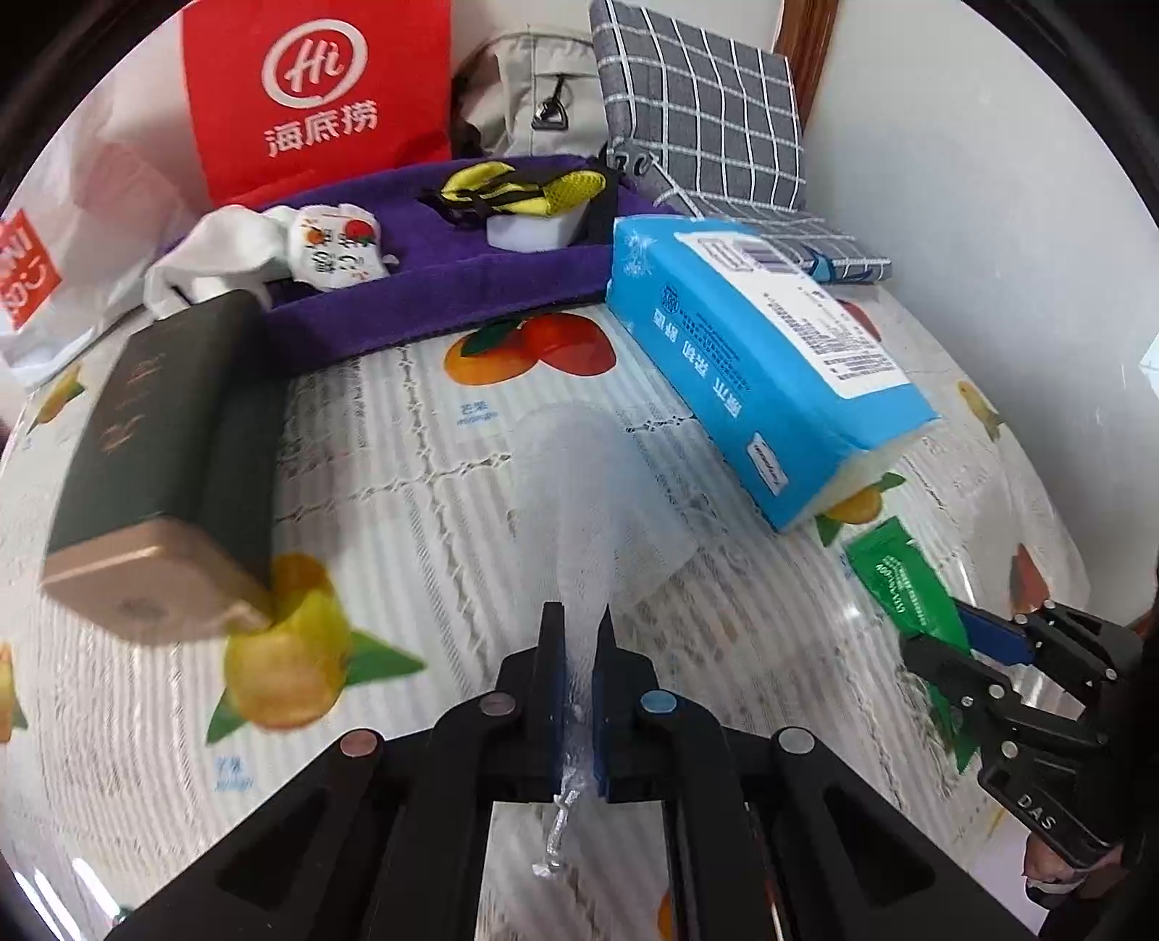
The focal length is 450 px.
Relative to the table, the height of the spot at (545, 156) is 0.038 m.
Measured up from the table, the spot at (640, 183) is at 0.039 m.
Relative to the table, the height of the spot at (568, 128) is 0.064 m.
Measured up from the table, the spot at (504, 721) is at 0.056 m.
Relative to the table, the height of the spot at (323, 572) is 0.000 m.
